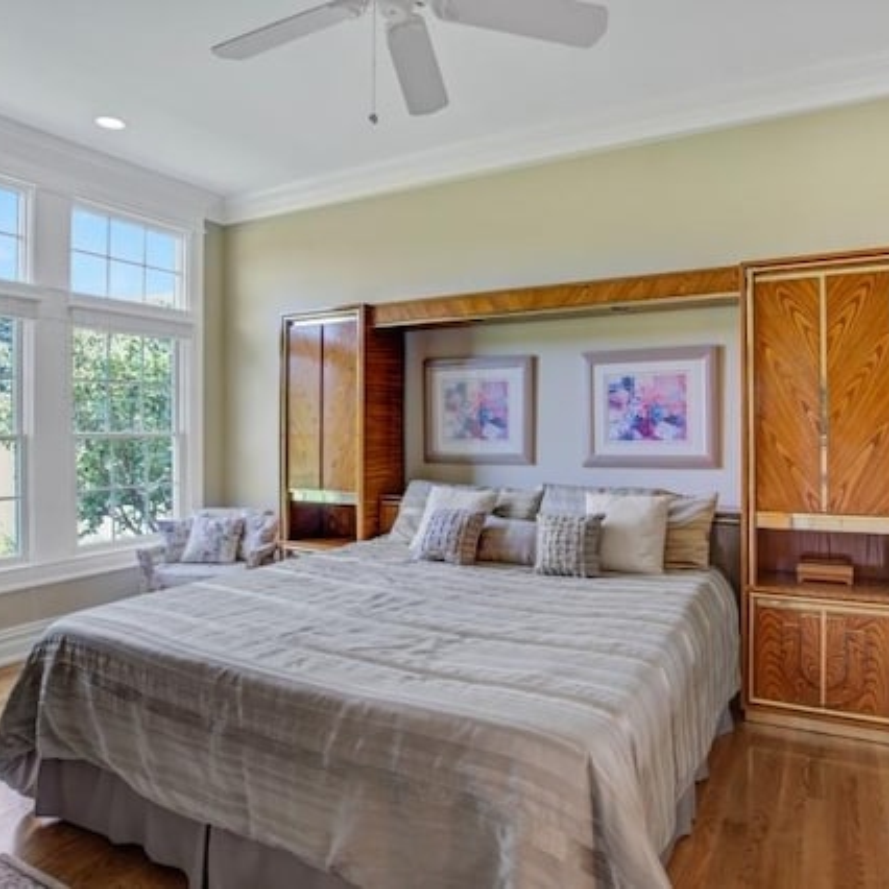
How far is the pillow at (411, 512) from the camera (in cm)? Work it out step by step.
Endpoints: (421, 479), (398, 542)
True size ≈ 40.9 cm
Apparent size = √((421 − 398)² + (542 − 479)²) = 67 px
Focal length ≈ 700 px
Distance from the camera = focal length × true size / apparent size = 700 × 40.9 / 67 = 427.3 cm
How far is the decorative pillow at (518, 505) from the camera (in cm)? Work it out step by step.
Endpoints: (495, 503), (540, 503)
True size ≈ 25.5 cm
Apparent size = 540 − 495 = 45 px
Distance from the camera = focal length × true size / apparent size = 700 × 25.5 / 45 = 396.7 cm
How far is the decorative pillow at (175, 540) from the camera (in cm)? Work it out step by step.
Endpoints: (173, 517), (173, 563)
True size ≈ 30.4 cm
Apparent size = 563 − 517 = 46 px
Distance from the camera = focal length × true size / apparent size = 700 × 30.4 / 46 = 462.6 cm
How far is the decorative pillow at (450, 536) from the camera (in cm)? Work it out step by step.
Endpoints: (413, 546), (479, 546)
True size ≈ 34.7 cm
Apparent size = 479 − 413 = 66 px
Distance from the camera = focal length × true size / apparent size = 700 × 34.7 / 66 = 368.0 cm
